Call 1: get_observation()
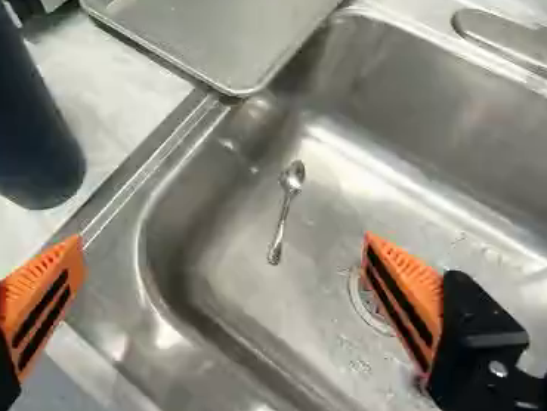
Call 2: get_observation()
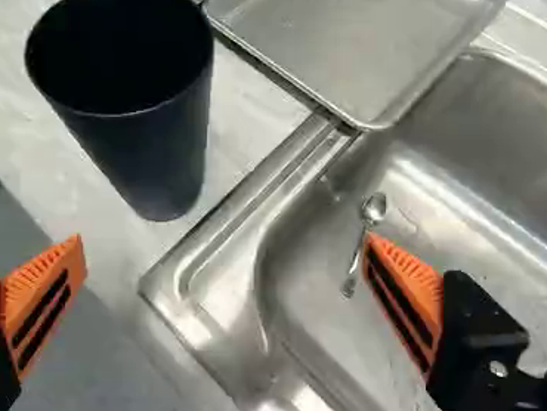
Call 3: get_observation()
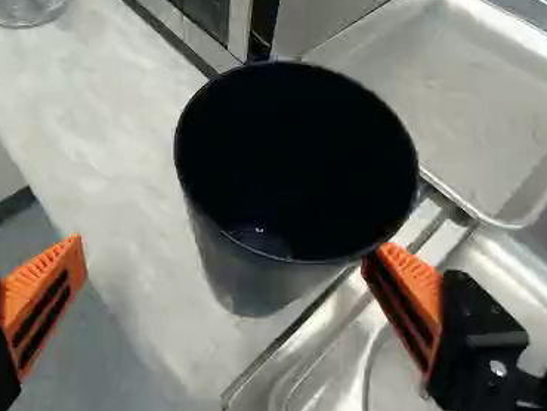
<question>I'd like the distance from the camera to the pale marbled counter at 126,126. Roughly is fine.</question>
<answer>325 mm.</answer>
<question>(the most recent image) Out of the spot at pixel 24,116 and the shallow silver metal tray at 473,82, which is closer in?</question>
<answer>The spot at pixel 24,116.</answer>
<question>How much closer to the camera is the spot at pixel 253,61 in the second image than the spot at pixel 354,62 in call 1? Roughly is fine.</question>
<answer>99 mm.</answer>
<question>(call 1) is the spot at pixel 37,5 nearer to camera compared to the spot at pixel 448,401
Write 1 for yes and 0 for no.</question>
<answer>0</answer>
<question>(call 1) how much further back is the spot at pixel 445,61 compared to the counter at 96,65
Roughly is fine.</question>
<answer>88 mm.</answer>
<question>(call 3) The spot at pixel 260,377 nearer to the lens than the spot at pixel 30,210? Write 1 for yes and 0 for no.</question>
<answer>1</answer>
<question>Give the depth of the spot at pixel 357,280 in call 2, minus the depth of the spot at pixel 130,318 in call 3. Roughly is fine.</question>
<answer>276 mm.</answer>
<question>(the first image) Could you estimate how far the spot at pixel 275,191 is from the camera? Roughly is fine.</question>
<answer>540 mm.</answer>
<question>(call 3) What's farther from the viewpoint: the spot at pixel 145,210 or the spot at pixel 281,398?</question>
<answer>The spot at pixel 145,210.</answer>
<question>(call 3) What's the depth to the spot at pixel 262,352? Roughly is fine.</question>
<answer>254 mm.</answer>
